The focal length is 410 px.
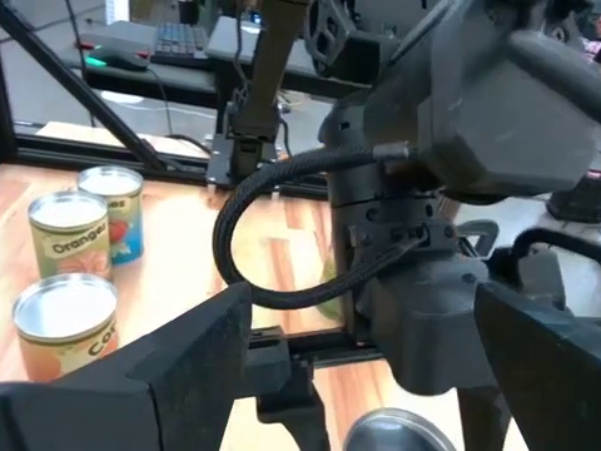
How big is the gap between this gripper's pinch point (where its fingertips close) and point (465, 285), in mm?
60

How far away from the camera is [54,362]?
0.301 meters

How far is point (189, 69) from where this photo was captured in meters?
1.024

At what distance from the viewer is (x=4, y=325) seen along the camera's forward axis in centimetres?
40.3

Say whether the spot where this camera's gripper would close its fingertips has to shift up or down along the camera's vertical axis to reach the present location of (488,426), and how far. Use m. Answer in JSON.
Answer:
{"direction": "down", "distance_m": 0.086}

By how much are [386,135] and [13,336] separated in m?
0.405

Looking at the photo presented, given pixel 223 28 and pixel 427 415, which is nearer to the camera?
pixel 427 415

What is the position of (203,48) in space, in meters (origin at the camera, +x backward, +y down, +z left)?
(-1.118, -0.481, 0.260)

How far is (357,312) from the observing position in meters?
0.189

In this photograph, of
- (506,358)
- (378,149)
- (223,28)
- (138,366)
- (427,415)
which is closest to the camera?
(138,366)

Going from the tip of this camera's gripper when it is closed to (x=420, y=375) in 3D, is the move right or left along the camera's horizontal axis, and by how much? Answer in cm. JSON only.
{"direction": "right", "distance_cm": 2.4}

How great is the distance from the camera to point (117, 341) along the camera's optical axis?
33.9 centimetres

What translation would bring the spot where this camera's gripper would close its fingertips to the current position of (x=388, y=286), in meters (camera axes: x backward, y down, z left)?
(-0.054, 0.006, -0.017)

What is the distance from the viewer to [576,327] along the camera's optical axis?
73 millimetres

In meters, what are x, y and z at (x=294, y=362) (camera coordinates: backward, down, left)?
(-0.187, 0.063, 0.002)

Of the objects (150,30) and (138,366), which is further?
(150,30)

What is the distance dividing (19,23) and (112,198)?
0.297 metres

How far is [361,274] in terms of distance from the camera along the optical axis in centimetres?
17.5

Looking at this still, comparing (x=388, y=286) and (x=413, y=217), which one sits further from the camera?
(x=413, y=217)

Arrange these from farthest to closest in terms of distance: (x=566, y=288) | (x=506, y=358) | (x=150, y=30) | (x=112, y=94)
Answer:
1. (x=566, y=288)
2. (x=150, y=30)
3. (x=112, y=94)
4. (x=506, y=358)

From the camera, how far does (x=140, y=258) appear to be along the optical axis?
52.0 centimetres

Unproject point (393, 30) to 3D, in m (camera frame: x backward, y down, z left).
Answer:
(-0.196, -0.096, -0.046)

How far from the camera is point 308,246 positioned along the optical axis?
2.009 feet

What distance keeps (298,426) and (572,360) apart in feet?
0.477

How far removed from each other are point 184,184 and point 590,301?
2463 millimetres

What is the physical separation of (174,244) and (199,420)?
0.504 m

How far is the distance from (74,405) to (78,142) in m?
0.767
